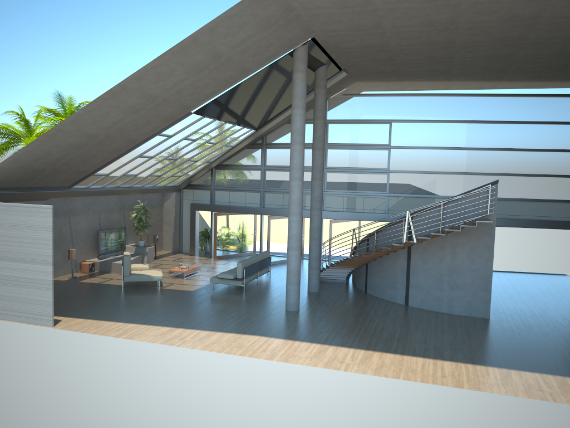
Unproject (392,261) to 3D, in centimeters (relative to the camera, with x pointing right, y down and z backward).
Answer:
(313, 138, -1436)

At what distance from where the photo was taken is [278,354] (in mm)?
9935

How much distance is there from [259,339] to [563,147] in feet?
44.0

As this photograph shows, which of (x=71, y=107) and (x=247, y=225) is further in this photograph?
(x=71, y=107)

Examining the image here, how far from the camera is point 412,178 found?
18.3 meters

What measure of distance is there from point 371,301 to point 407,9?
7959mm

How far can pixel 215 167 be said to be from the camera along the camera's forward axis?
20.9 meters

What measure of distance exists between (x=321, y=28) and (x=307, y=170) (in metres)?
7.93

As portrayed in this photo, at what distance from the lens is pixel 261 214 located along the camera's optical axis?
65.0 feet

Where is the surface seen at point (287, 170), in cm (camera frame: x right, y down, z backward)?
(10, -171, -1958)

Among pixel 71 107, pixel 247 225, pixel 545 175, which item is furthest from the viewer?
pixel 71 107

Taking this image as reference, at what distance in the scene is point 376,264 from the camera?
15.0 meters

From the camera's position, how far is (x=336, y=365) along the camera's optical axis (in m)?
9.41

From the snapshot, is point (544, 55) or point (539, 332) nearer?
point (539, 332)

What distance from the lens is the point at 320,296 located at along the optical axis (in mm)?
14867

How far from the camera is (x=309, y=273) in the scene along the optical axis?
15402 mm

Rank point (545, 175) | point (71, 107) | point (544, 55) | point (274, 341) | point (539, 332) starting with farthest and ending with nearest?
point (71, 107)
point (545, 175)
point (544, 55)
point (539, 332)
point (274, 341)

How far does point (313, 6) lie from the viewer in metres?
10.3

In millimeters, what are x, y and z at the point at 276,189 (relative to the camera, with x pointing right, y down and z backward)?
(-346, -994, -19800)

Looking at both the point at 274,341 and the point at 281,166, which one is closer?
the point at 274,341

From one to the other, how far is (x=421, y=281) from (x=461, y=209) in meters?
2.27

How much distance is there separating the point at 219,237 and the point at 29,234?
32.8 feet

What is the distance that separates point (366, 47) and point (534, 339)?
27.8ft
